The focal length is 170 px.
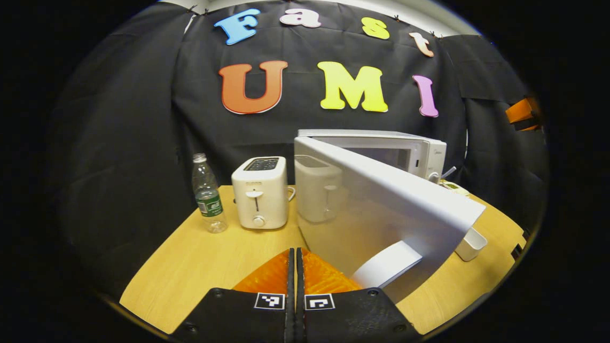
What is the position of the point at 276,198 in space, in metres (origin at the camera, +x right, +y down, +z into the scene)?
(-0.062, 0.067, 0.369)

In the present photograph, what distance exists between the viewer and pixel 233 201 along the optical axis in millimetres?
527

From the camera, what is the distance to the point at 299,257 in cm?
11.7

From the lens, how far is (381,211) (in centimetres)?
11.8

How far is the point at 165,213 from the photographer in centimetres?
54.3

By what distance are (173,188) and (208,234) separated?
1.430 feet

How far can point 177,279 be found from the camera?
0.182m

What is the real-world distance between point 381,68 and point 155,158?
1.149 m

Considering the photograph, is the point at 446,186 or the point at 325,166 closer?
the point at 325,166

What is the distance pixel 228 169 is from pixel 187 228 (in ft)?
1.274

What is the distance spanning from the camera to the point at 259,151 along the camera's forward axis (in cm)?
68.4

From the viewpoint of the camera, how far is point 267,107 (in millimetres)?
652

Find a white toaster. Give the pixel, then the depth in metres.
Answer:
(259, 191), 0.352 metres

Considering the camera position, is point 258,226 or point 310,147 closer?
point 310,147

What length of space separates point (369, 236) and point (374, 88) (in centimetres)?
81.0

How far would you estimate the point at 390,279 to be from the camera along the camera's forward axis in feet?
0.241

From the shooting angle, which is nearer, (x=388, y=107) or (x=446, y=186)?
(x=446, y=186)

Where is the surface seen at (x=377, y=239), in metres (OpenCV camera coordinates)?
(0.060, 0.063, 0.120)

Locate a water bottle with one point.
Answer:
[207,194]
